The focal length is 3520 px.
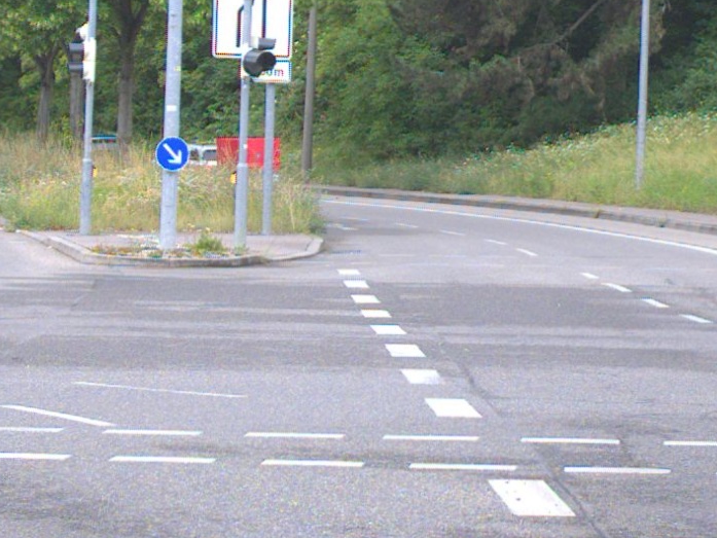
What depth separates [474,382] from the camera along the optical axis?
2277 cm

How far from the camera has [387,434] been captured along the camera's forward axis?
18.2 meters

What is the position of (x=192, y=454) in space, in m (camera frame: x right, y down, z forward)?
(-0.79, 0.88, 16.81)

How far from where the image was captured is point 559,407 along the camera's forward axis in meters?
20.4

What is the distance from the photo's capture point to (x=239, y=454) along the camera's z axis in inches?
663

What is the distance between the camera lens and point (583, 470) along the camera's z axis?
53.5ft

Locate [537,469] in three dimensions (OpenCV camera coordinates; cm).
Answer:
(82, 92, 1625)

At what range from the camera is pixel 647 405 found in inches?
822

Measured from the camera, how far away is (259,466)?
1624cm

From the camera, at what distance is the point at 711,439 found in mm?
18273

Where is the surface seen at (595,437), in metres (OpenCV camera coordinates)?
(1.22, 0.86, 18.22)

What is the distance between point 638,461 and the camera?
54.9 feet
